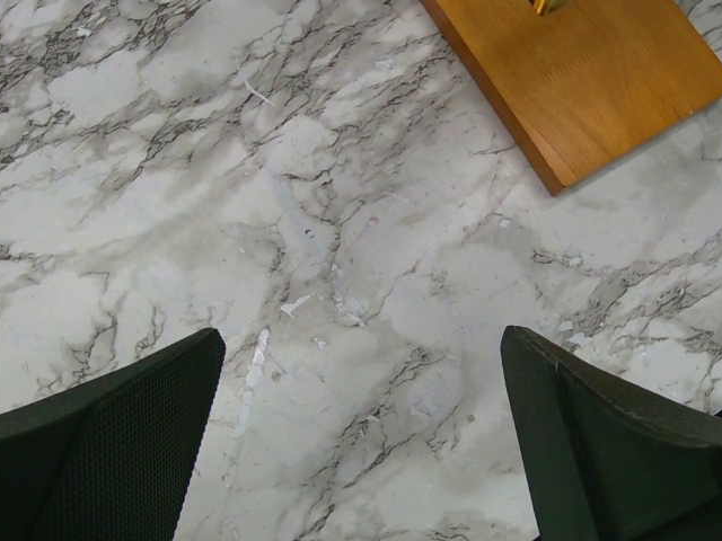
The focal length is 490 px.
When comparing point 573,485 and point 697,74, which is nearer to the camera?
point 573,485

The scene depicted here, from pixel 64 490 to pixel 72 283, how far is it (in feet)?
0.81

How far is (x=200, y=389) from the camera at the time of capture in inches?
5.26

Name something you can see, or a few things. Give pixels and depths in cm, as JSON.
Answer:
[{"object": "marble", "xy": [361, 338], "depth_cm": 27.5}]

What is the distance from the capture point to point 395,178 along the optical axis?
28.9 cm

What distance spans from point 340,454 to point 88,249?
0.19 metres

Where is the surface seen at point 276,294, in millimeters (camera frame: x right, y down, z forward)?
(-47, 14, 282)

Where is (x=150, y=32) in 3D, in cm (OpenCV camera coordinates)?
(-13.3, -15.1, 31.6)

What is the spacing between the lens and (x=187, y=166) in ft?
0.98

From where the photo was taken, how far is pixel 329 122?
11.73 inches

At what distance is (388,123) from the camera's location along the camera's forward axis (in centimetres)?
29.5

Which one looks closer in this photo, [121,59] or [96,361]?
[96,361]

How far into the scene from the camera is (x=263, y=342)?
0.28m

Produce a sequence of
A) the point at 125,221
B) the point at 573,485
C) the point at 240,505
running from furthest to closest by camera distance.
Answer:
the point at 125,221
the point at 240,505
the point at 573,485

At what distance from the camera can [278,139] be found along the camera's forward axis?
298mm

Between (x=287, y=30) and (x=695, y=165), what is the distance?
26.3 centimetres

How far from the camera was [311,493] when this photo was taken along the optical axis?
26.3cm

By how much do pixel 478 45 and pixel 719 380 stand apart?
232 mm
